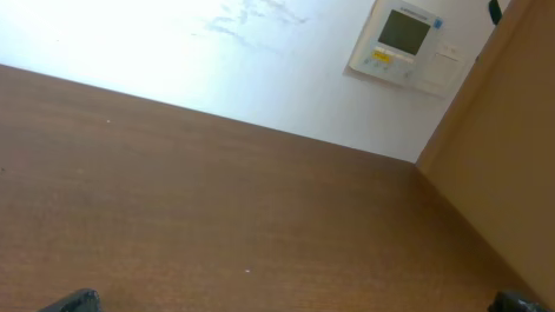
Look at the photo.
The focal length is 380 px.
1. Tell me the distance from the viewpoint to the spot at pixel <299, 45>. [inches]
24.0
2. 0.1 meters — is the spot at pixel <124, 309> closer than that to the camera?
nope
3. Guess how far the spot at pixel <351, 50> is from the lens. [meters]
0.632
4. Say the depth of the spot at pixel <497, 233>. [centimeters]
58.0
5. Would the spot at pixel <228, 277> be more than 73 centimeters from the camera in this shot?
nope
